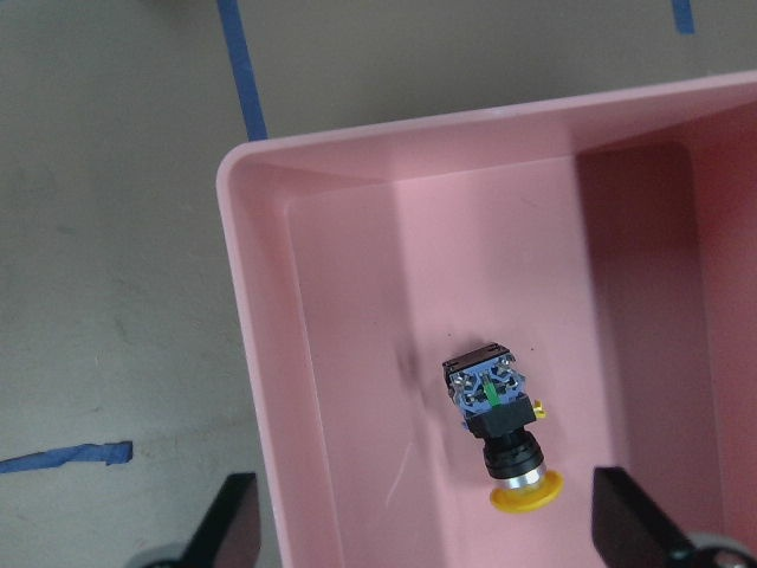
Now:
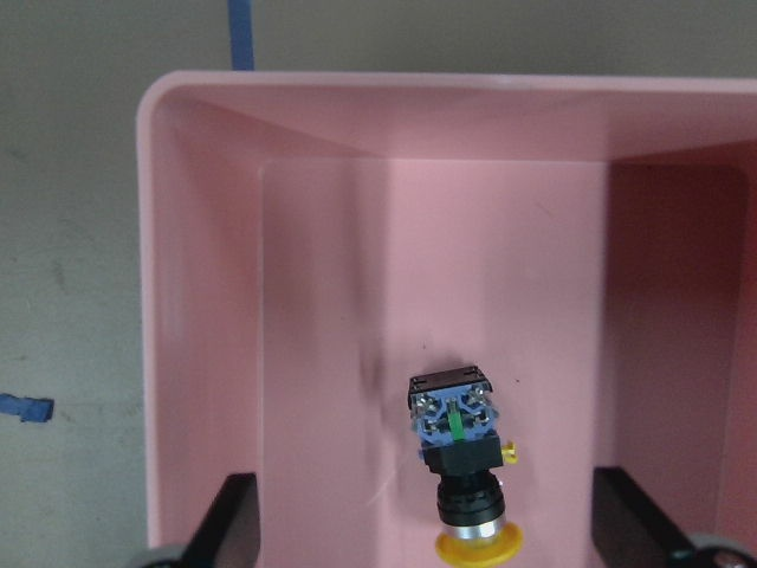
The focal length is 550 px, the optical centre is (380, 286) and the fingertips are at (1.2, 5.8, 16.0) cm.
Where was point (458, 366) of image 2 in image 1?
[480, 346]
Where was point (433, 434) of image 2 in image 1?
[474, 405]
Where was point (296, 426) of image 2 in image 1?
[351, 423]
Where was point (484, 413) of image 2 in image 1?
[513, 379]
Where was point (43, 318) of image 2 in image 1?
[111, 370]
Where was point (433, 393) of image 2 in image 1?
[467, 370]
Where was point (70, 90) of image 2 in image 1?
[105, 166]
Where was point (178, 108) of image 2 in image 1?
[243, 172]
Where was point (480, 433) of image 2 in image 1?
[512, 397]
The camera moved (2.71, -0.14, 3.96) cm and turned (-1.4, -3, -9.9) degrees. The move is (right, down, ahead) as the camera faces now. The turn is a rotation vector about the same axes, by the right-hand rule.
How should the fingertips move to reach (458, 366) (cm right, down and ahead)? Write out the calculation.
Match in image 1: (480, 346)
Lens distortion: small
Without the rotation = (480, 346) rotated by (1.4, 3, 9.9) degrees = (499, 352)
Disparity in x = 499 - 458 = 41 px
Pixels from centre = 499 - 380 = 119 px
Depth = (focal length * move right - pixels from centre * move ahead) / disparity = (550 * 2.71 - 119 * 3.96) / 41 = (1490.5 - 471.24) / 41 = 1019.26 / 41 = 24.9 cm
Right of the camera = (x - centre x) * depth / focal length = (458 - 380) * 24.9 / 550 = 3.5 cm
Down from the camera = (y - centre y) * depth / focal length = (366 - 286) * 24.9 / 550 = 3.6 cm
From the fingertips = (right, down, depth) - fingertips = (3.5, 3.6, 24.9) - (1.2, 5.8, 16.0) = (2.3, -2.2, 8.9) cm
Is that point where the fingertips would close? no
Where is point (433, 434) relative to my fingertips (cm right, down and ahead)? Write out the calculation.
Match in image 1: (474, 405)
Lens distortion: small
Without the rotation = (474, 405) rotated by (1.4, 3, 9.9) degrees = (482, 409)
Disparity in x = 482 - 433 = 49 px
Pixels from centre = 482 - 380 = 102 px
Depth = (focal length * move right - pixels from centre * move ahead) / disparity = (550 * 2.71 - 102 * 3.96) / 49 = (1490.5 - 403.92) / 49 = 1086.58 / 49 = 22.2 cm
Right of the camera = (x - centre x) * depth / focal length = (433 - 380) * 22.2 / 550 = 2.1 cm
Down from the camera = (y - centre y) * depth / focal length = (434 - 286) * 22.2 / 550 = 6.0 cm
From the fingertips = (right, down, depth) - fingertips = (2.1, 6.0, 22.2) - (1.2, 5.8, 16.0) = (0.9, 0.2, 6.2) cm
Is that point where the fingertips would close? no
